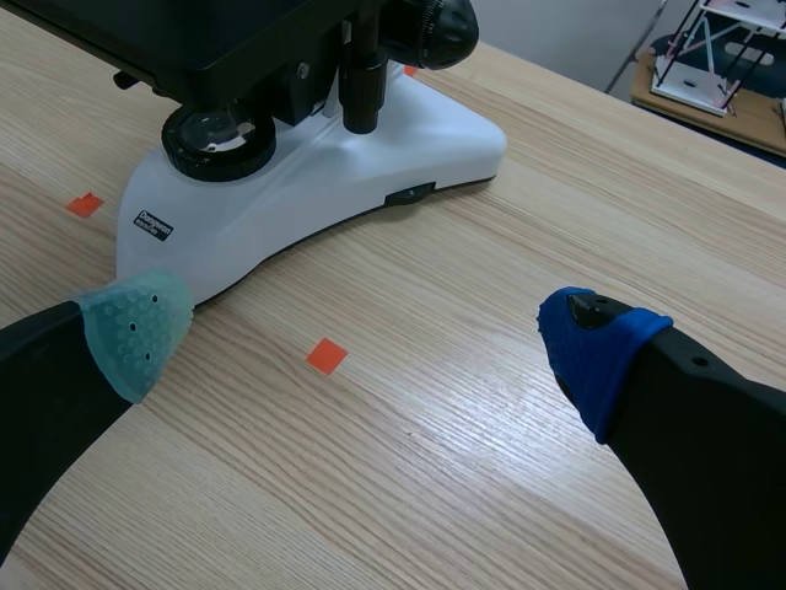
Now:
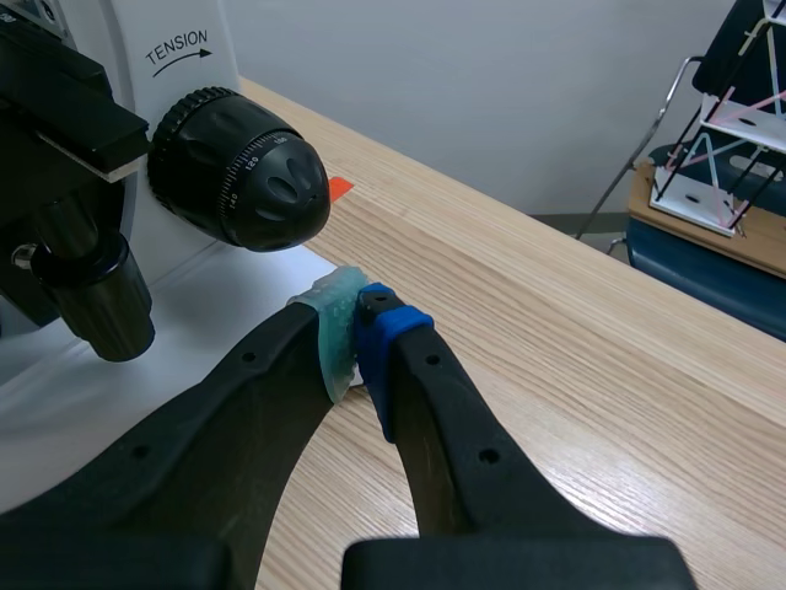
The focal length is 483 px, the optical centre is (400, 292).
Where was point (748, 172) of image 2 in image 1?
[740, 57]
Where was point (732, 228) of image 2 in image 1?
[724, 107]
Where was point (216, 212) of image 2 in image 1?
[417, 37]
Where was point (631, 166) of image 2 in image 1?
[633, 58]
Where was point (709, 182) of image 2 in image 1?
[705, 67]
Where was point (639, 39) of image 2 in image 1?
out of view
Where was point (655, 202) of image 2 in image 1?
[656, 87]
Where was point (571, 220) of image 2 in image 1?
hidden
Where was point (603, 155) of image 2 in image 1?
[605, 50]
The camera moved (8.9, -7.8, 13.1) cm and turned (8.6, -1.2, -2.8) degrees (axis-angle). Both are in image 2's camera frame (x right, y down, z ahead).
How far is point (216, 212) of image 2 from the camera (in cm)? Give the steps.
In image 1: (417, 37)
Lens distortion: small
With the camera's turn undone = (417, 37) rotated by (-8.6, 1.2, 2.8) degrees = (436, 125)
Disparity in x = 436 - 216 = 220 px
Pixels from centre = 436 - 400 = 36 px
Depth = (focal length · move right - pixels from centre · move ahead) / disparity = (483 · 8.9 - 36 · 13.1) / 220 = (4298.7 - 471.6) / 220 = 3827.1 / 220 = 17.4 cm
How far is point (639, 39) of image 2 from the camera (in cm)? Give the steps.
In image 1: out of view, so can't triangulate
Depth ≈ 102.1 cm
